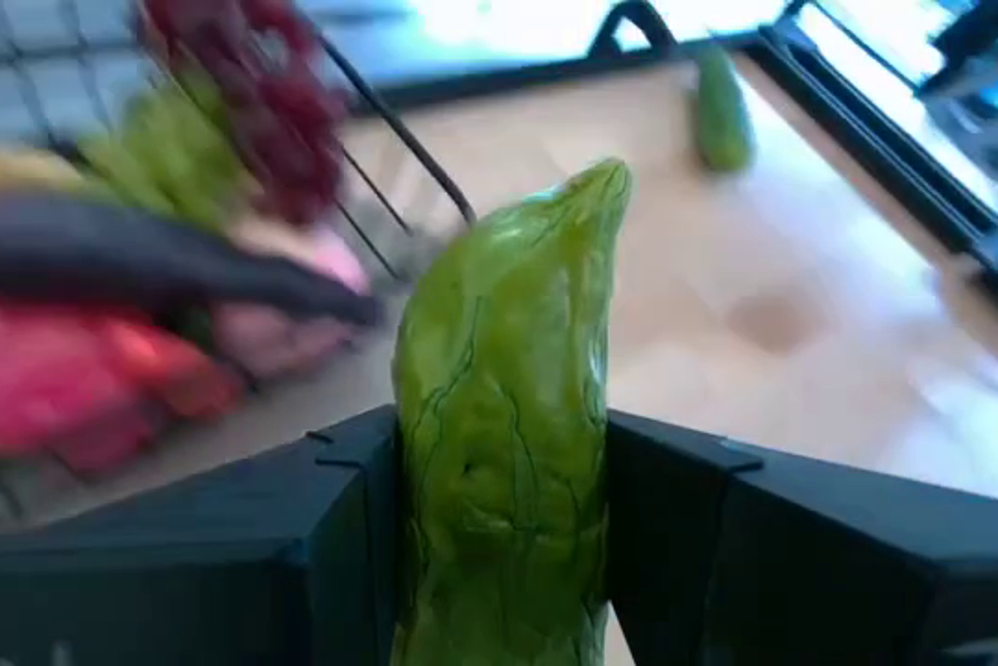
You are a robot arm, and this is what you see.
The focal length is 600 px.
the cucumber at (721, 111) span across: 46 millimetres
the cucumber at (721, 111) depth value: 532 millimetres
